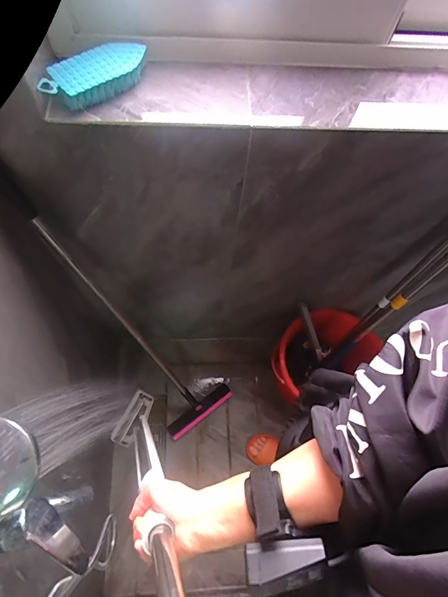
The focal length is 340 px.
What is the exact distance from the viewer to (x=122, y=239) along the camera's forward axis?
2.225 ft

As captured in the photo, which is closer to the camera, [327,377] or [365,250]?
[327,377]

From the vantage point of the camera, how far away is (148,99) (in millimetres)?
452

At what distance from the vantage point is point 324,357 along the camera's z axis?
111.1cm

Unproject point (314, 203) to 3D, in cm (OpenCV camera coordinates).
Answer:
(16.2, -17.0, 60.9)

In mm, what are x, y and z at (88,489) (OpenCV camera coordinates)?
(-207, 291, 515)

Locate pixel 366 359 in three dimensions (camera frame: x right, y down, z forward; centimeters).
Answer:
(44.4, 18.9, 105.4)

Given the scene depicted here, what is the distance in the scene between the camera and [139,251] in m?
0.724

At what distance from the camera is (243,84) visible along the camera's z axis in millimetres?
470

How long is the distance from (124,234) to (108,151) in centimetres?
20.7

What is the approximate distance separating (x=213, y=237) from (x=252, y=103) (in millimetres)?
277

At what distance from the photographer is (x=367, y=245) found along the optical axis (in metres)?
0.754

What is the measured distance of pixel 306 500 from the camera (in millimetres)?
303

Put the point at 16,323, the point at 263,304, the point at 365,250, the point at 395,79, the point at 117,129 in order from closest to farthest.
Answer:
the point at 117,129, the point at 395,79, the point at 16,323, the point at 365,250, the point at 263,304

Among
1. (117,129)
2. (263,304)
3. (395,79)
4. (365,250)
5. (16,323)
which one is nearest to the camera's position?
(117,129)

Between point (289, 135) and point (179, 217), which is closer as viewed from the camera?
point (289, 135)

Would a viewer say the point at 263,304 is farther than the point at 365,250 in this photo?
Yes

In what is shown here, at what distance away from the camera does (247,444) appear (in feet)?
3.862

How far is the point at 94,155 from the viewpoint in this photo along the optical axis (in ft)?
1.582

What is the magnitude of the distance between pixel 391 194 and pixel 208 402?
90.7 cm

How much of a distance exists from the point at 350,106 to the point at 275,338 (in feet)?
2.967

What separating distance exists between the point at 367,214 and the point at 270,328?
0.635m

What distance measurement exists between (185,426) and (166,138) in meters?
0.985
